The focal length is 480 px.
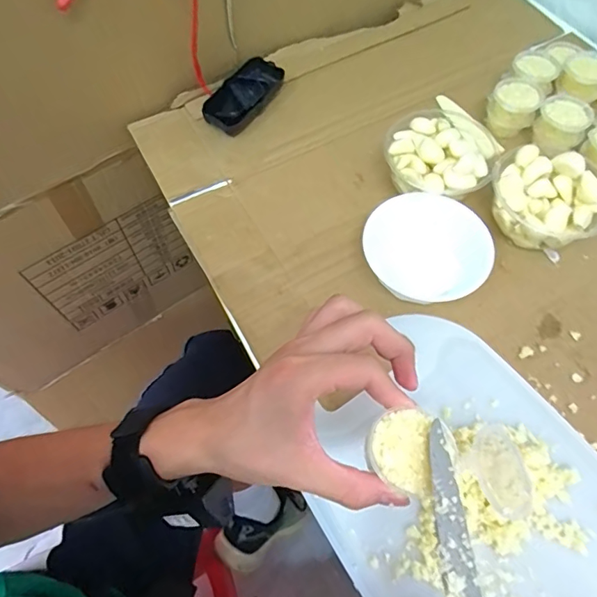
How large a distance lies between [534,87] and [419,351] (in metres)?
0.33

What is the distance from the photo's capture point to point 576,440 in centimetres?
40.0

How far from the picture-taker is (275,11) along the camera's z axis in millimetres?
552

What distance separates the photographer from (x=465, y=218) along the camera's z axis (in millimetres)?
442

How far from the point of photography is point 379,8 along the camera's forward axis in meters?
0.62

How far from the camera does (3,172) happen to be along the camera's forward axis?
507 millimetres

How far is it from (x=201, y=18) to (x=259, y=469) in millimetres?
469

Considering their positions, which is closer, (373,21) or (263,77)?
(263,77)

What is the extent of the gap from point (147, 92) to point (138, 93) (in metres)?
0.01

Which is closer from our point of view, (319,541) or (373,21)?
(373,21)

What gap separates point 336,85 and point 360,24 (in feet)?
0.38

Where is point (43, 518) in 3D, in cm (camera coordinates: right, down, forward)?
(-17.8, 15.2, 33.0)

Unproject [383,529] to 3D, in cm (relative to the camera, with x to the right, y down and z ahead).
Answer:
(6.3, 17.2, 36.8)

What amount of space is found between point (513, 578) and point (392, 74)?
54.0 cm

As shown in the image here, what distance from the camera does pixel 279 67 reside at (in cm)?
55.9

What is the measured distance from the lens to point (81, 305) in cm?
75.9

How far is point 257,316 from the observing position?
458mm

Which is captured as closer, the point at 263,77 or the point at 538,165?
the point at 538,165

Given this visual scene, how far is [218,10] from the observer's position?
0.51 meters

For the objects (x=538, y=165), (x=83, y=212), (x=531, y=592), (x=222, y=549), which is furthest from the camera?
(x=222, y=549)

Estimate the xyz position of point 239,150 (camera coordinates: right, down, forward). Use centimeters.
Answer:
(-6.8, -16.9, 53.5)

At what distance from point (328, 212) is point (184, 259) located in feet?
1.40

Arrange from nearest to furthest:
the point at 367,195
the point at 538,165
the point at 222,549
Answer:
the point at 538,165 < the point at 367,195 < the point at 222,549
